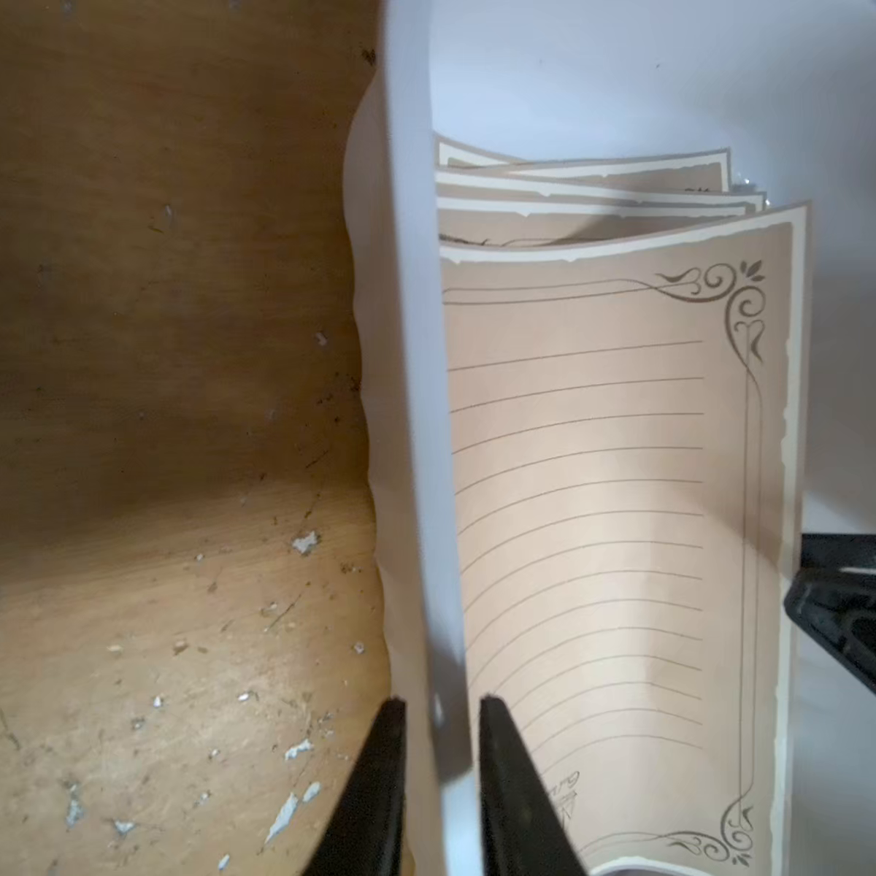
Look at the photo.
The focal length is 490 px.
Horizontally, the paper seen at (628,351) is offset from the gripper to the right.
The axial distance from the jaws to the paper seen at (628,351) is eleven centimetres.
